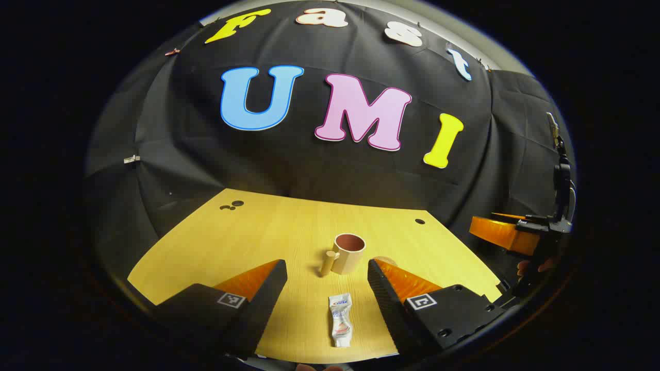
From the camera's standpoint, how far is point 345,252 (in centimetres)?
34.3

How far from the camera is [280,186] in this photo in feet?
2.361

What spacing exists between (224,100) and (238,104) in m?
0.080

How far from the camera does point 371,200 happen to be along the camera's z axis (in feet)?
2.548

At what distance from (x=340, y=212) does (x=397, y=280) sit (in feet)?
1.971

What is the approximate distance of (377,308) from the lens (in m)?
0.270

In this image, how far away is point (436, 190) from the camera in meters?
0.754

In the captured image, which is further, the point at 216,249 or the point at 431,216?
the point at 431,216

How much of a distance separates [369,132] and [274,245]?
1.879 feet

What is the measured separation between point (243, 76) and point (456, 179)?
1.174 meters

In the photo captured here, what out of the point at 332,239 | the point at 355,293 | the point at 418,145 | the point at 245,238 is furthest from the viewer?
the point at 418,145

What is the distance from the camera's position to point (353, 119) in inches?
22.64

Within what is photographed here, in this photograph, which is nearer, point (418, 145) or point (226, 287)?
point (226, 287)

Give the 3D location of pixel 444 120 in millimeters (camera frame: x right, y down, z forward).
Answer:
(541, -367, 565)

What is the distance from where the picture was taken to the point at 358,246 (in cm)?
38.8

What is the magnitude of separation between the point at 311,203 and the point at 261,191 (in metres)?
0.242

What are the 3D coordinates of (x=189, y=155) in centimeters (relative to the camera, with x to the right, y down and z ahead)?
(-66.9, -18.7, 56.7)

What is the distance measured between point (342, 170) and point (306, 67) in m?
0.512

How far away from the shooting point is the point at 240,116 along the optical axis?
0.525 meters

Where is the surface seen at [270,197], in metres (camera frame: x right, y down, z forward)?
(-0.267, 0.042, 0.729)

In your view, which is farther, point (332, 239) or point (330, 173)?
point (330, 173)

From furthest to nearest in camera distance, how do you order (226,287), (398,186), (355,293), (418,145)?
(398,186), (418,145), (355,293), (226,287)

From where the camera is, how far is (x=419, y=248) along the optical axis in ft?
1.632
